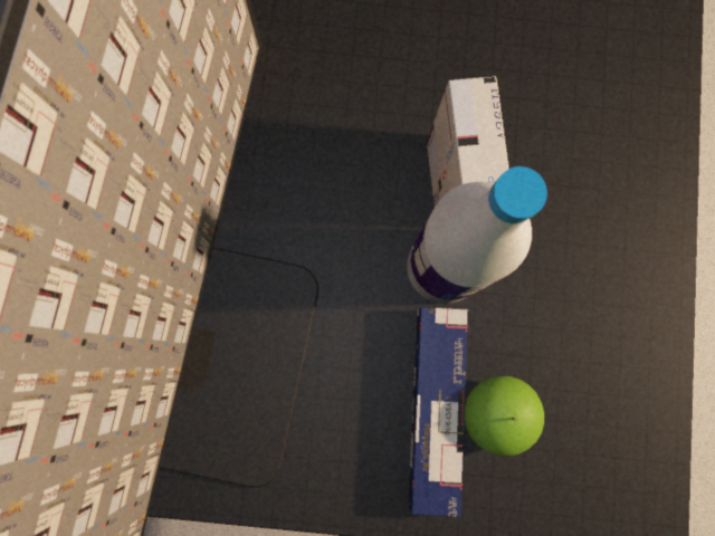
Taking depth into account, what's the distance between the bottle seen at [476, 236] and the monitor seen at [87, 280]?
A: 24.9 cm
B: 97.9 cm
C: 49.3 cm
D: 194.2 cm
A
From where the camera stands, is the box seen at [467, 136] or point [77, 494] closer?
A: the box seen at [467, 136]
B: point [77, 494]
B
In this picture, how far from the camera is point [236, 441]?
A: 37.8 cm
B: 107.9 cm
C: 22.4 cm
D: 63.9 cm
D
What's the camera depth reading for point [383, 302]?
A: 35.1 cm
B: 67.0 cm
B
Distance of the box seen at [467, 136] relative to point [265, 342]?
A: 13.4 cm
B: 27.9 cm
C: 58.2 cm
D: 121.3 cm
B
